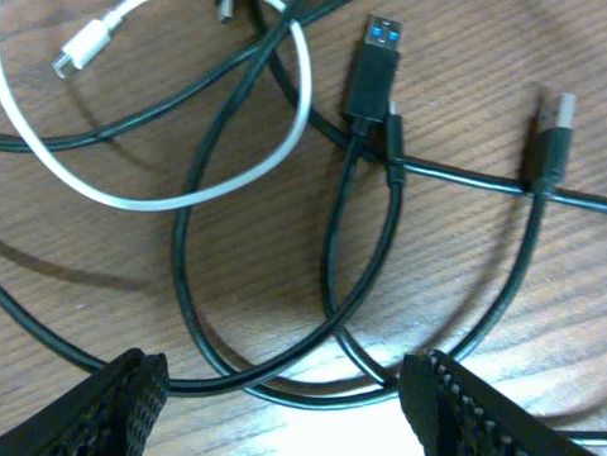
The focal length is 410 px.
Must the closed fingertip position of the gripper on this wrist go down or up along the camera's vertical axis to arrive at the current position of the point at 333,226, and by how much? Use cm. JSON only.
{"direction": "up", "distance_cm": 3.5}

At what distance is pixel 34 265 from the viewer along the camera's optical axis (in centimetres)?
15.1

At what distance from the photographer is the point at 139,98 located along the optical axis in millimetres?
153

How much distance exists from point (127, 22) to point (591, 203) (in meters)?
0.18

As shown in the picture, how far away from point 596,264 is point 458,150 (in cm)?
6.4

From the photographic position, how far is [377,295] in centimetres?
15.1

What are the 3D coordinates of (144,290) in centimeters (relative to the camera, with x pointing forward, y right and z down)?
(15.1, -6.0, 2.3)

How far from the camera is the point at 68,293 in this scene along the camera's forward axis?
0.15 metres

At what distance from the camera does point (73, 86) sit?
0.15 metres

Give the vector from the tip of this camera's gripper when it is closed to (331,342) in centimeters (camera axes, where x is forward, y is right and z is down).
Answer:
(5.6, 1.5, 0.8)

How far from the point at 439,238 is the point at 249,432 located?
9.9cm

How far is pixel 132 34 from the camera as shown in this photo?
6.07 inches

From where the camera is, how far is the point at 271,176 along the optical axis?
0.15 meters

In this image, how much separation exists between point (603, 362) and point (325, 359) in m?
0.10

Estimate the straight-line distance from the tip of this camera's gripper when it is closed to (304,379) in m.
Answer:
0.06

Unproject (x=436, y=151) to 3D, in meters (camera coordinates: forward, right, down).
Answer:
(0.153, 0.049, -0.028)

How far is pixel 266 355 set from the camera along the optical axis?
15.1cm

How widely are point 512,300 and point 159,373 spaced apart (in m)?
0.12

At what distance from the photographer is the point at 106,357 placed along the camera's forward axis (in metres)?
0.15

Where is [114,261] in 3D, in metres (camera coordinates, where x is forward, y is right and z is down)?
(0.151, -0.071, 0.013)

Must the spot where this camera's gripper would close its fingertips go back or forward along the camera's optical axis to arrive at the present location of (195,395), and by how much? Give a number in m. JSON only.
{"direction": "forward", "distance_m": 0.049}

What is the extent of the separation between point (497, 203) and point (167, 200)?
0.12m
